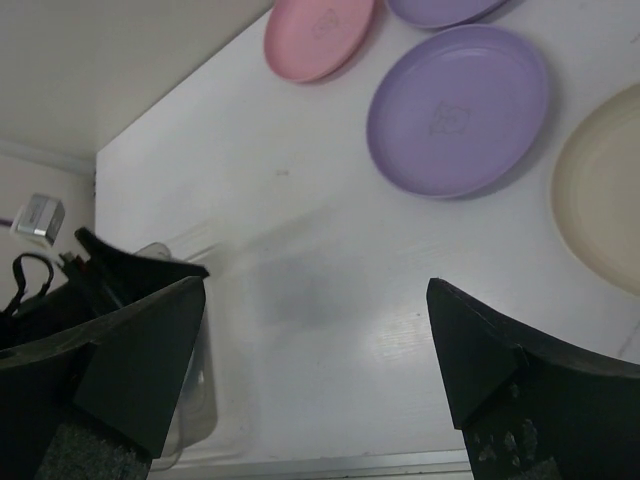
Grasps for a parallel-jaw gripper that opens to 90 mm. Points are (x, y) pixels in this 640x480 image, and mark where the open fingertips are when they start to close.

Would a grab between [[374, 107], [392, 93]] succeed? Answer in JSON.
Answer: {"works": false, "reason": "too_narrow"}

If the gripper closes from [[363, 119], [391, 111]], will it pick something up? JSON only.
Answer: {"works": true}

